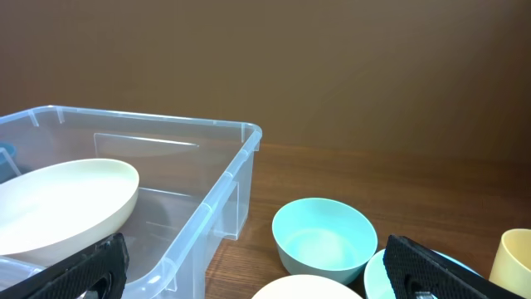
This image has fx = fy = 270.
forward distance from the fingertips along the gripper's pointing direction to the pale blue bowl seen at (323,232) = 21 cm
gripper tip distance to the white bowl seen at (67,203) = 40 cm
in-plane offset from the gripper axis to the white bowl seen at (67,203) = left 28 cm, then down 16 cm
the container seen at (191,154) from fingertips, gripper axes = left 11 cm, then down 11 cm, then forward 29 cm
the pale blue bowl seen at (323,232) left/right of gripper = right
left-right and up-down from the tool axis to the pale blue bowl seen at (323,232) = right 8 cm, then down 18 cm
